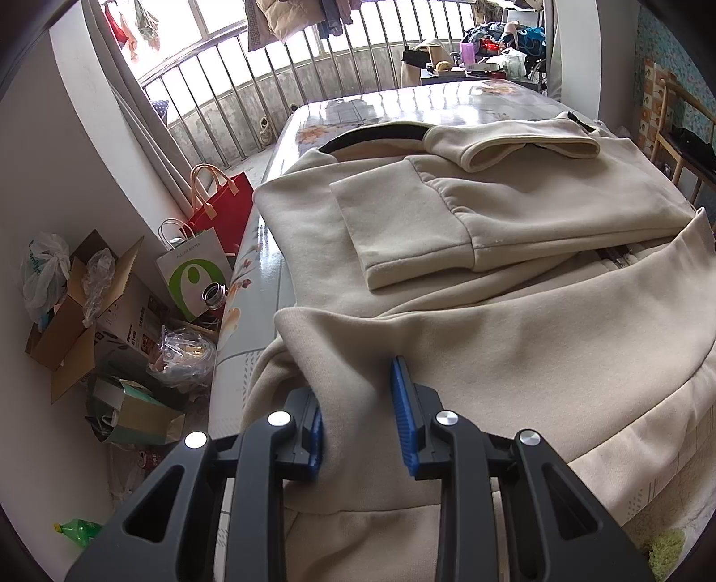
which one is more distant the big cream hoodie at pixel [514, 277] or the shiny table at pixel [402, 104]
the shiny table

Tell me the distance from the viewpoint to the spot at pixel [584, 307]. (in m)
0.108 m

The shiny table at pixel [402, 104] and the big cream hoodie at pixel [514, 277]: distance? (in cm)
42.9 cm

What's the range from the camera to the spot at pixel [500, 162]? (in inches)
7.8 in

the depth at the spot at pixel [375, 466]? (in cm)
9.7 cm

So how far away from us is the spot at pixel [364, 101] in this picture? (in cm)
45.9 cm

